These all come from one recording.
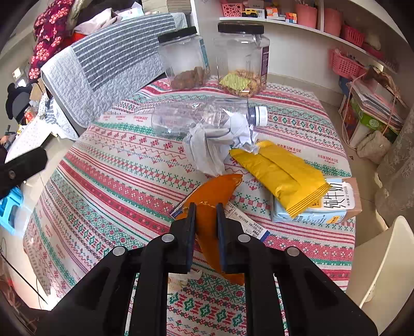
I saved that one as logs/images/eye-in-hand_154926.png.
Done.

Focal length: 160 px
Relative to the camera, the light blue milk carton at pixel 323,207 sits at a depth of 0.132m.
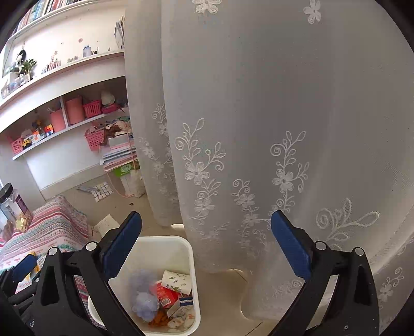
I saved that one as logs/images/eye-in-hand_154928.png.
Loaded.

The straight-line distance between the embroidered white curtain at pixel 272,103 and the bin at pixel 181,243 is 0.306m.
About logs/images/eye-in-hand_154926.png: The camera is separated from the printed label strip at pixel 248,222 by 0.154m.
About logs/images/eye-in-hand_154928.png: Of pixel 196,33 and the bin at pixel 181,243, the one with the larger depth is the bin at pixel 181,243.
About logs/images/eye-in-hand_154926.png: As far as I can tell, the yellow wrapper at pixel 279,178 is 0.148m from the camera.
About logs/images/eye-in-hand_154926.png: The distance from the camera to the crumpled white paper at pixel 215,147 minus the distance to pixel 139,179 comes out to -0.047m.
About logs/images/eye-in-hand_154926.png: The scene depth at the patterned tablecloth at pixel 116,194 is 0.211m.
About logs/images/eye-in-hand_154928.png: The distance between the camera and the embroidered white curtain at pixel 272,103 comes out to 0.180m.
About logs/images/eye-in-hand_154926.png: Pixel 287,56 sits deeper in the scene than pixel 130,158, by 0.409m.
